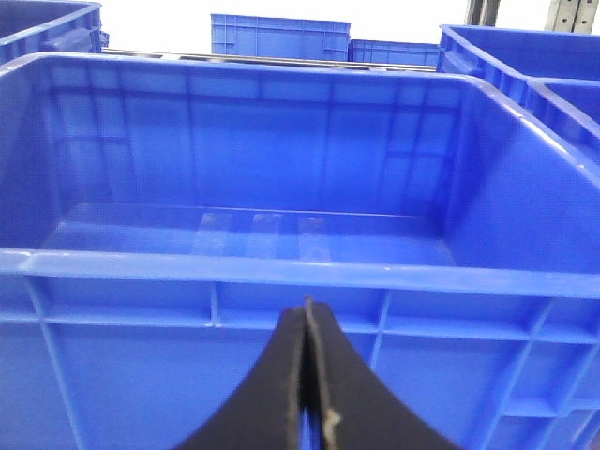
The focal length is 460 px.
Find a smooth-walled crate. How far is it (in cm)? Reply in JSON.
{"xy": [238, 35], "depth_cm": 116.4}
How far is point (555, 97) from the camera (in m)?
0.388
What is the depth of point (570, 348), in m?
0.196
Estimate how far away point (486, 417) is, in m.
0.215
